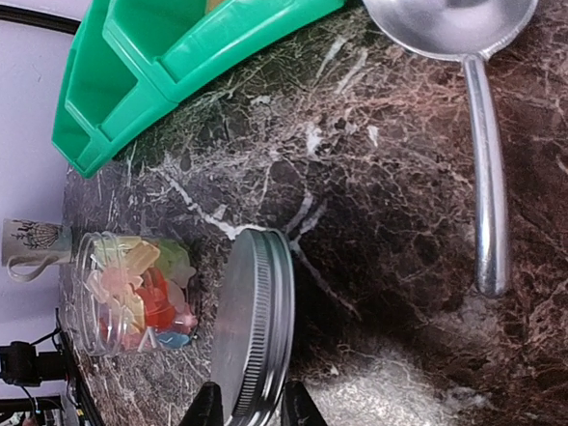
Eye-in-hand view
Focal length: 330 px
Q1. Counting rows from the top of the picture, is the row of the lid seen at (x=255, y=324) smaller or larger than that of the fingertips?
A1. smaller

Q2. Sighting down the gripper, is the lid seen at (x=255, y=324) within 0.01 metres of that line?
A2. no

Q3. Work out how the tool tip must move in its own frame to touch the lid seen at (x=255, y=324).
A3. right: 0.001 metres, up: 0.023 metres, forward: 0.008 metres

